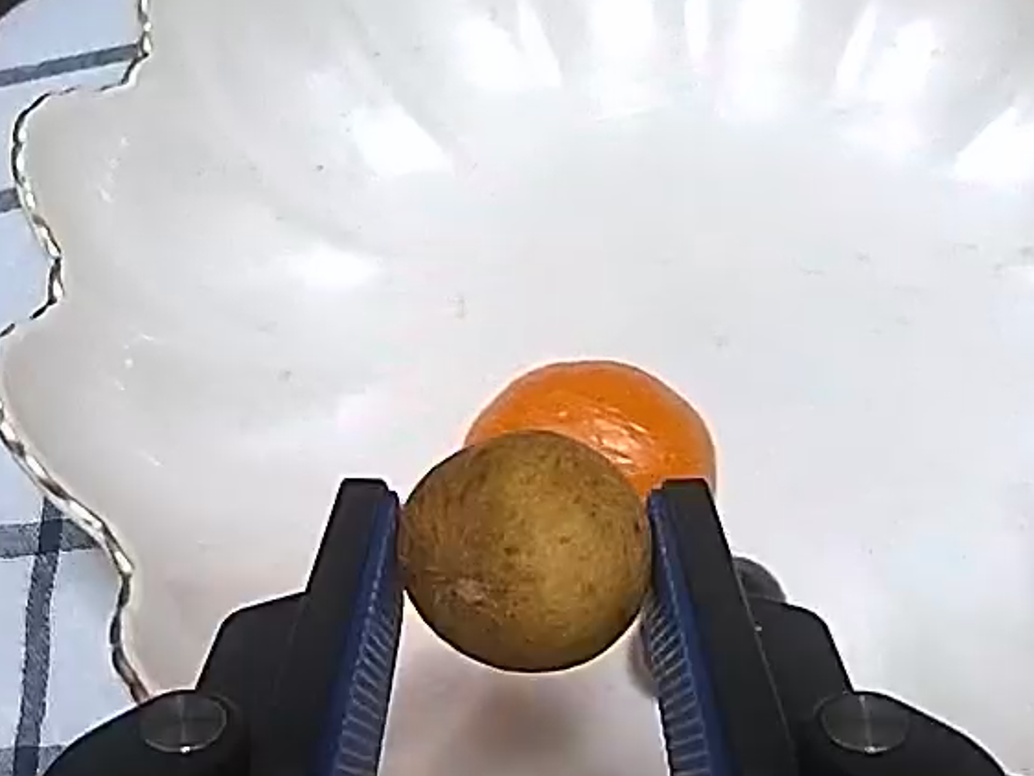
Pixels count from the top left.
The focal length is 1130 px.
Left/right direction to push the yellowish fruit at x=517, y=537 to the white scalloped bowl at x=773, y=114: right.
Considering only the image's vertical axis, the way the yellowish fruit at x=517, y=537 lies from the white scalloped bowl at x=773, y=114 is down.
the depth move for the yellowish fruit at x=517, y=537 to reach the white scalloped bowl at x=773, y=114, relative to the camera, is farther
